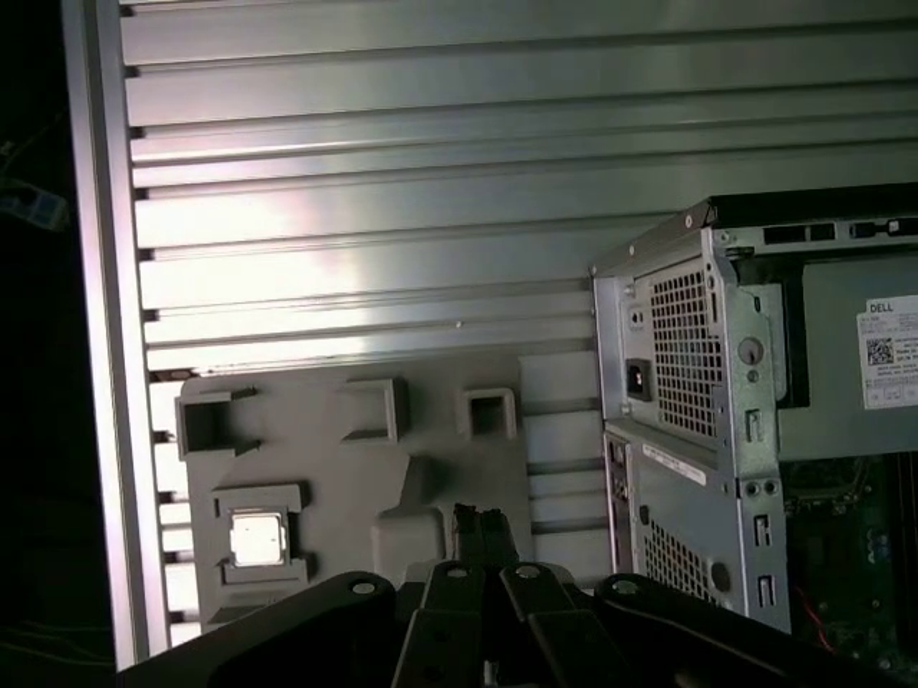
Would you mind estimating how wide the cpu is (centimeters)? 3.5 cm
The grey moulded holder @ (432, 432) and the cpu @ (260, 538): distance (centimeters)? 12.5 cm
What's the distance from my viewpoint to the grey moulded holder (centimeters)? 36.8 cm
How far does the cpu lie from the point of view of this shot (centimeters)? 35.2 cm
